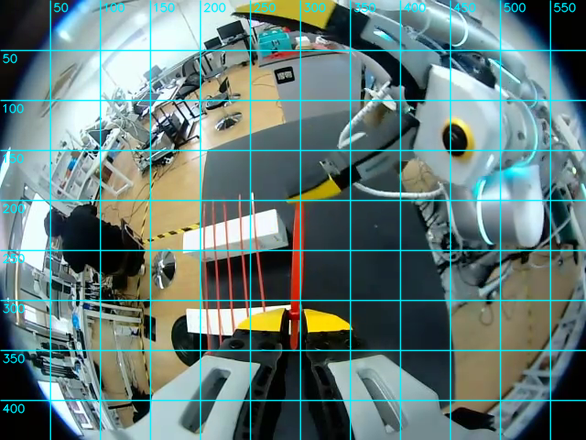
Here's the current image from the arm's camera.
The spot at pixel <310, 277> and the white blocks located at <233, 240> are 8.5 inches apart.
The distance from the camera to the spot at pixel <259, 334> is 2.9 inches.
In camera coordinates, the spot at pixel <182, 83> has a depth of 63.0 inches.
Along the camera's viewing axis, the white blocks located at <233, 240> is 17.7 inches out.
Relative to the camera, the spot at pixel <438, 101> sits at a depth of 3.2 inches.
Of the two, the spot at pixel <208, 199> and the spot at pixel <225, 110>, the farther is the spot at pixel <225, 110>.
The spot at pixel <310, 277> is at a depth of 19.6 inches.
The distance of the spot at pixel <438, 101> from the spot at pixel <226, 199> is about 25.6 inches.
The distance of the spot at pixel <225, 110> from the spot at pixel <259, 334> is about 118.6 inches.
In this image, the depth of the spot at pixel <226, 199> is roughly 25.1 inches.
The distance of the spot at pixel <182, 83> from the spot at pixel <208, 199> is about 88.4 inches.
